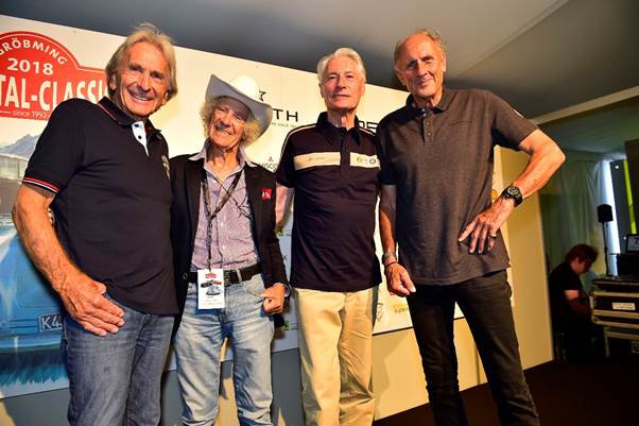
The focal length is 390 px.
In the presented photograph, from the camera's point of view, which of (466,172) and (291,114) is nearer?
(466,172)

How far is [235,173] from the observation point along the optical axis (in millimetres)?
1589

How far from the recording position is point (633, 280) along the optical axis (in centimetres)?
362

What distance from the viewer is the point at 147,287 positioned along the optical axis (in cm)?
118

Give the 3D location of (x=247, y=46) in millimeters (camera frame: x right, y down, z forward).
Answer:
(-428, -995, 2330)

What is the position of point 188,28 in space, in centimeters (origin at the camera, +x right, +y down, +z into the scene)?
(-71, -100, 212)

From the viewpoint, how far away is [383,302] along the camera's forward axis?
2.56 m

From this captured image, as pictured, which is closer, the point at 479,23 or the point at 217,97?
the point at 217,97

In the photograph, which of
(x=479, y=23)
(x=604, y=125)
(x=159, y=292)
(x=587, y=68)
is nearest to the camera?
(x=159, y=292)

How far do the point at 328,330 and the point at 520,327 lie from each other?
2617 millimetres

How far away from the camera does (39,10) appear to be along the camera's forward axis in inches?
71.6

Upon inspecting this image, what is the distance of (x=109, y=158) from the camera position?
45.2 inches

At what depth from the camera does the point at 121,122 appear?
3.99ft

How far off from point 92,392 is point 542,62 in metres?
3.55

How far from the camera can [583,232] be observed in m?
6.52

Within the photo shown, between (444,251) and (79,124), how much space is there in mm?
1240

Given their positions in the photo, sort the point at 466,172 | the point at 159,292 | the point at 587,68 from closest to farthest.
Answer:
1. the point at 159,292
2. the point at 466,172
3. the point at 587,68

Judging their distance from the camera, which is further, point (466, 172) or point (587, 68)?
point (587, 68)

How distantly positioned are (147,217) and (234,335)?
1.84ft

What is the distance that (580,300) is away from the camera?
12.8 ft

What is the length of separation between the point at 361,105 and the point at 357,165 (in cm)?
99

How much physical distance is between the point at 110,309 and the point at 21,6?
159 cm

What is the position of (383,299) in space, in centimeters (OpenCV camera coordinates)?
(42, 56, 256)
